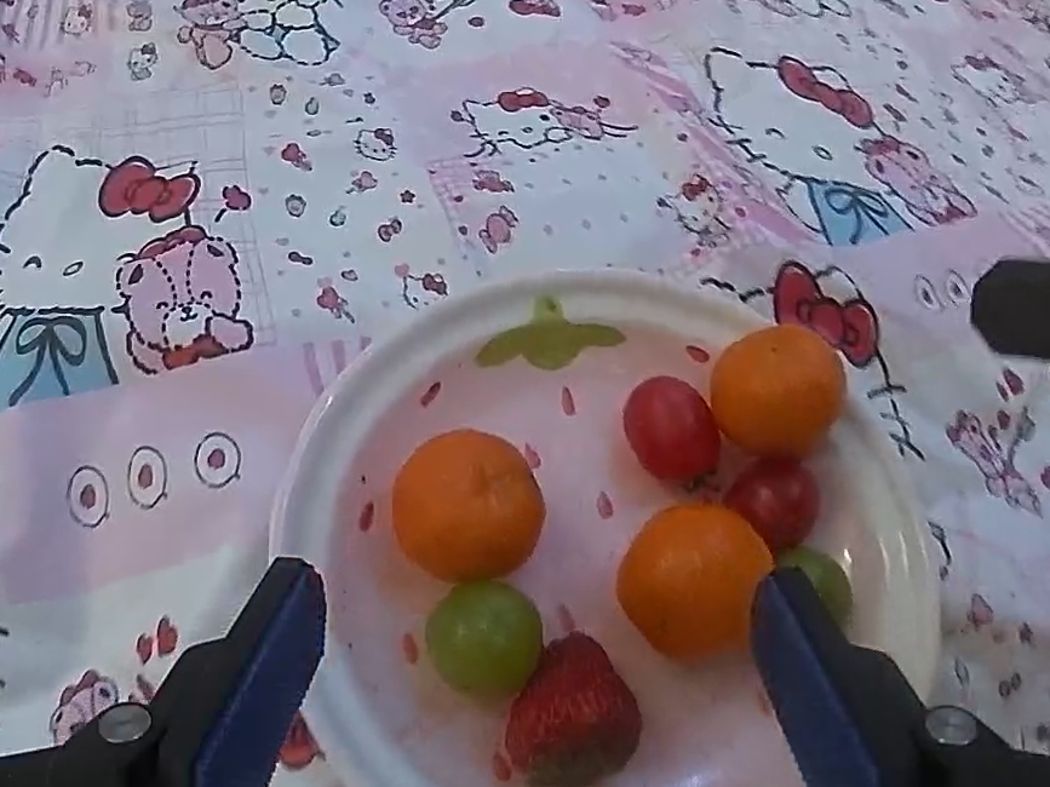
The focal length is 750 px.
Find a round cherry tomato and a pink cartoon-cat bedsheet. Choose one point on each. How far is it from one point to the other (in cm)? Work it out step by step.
Round cherry tomato: at (667, 421), depth ≈ 22.8 cm
Pink cartoon-cat bedsheet: at (170, 121), depth ≈ 28.1 cm
Difference in the image plane ≈ 23.4 cm
Depth difference = 28.1 - 22.8 = 5.3 cm
Distance = √(difference in the image plane² + depth difference²) = √(23.4² + 5.3²) = 24.0 cm
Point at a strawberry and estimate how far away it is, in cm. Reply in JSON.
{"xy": [574, 723], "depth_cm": 16.9}
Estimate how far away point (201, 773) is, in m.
0.065
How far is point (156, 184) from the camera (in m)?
0.259
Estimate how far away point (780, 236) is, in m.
0.273
